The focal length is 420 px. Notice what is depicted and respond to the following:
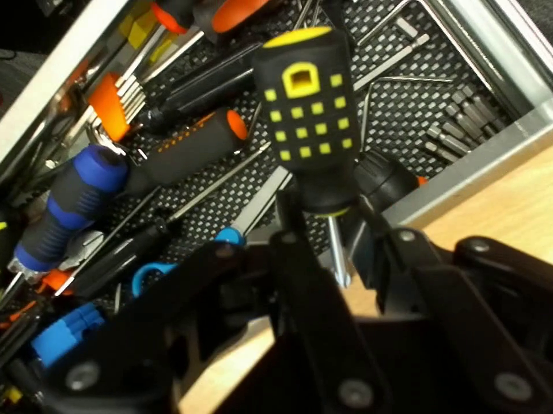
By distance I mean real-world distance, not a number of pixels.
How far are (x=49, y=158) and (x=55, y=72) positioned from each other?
0.10 metres

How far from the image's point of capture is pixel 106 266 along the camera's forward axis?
1.264ft

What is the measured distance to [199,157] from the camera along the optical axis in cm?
33.7

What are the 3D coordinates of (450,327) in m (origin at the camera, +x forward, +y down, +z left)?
(0.082, 0.023, -0.033)

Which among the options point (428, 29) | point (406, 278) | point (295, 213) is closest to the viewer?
point (406, 278)

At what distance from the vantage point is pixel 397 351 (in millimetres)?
86

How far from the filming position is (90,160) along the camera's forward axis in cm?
32.9

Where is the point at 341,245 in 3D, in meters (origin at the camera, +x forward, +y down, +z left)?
(0.167, 0.015, -0.025)

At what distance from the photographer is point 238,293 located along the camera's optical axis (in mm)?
120

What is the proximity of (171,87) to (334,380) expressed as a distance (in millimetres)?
306

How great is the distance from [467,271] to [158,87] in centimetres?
29.1

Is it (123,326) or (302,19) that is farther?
(302,19)

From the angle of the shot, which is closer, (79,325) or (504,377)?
(504,377)

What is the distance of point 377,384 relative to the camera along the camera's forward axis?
0.246 feet

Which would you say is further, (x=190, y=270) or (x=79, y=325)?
(x=79, y=325)

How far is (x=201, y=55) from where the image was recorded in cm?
33.5

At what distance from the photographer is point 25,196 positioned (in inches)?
15.18

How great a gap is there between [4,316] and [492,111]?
47.7 cm

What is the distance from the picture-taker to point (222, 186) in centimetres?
37.1

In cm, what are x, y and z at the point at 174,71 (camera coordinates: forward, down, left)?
(33.9, -10.9, 8.2)

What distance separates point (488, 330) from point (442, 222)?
0.22m

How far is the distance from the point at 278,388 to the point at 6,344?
17.09 inches

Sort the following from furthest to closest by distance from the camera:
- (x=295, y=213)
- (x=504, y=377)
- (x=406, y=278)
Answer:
(x=295, y=213), (x=406, y=278), (x=504, y=377)
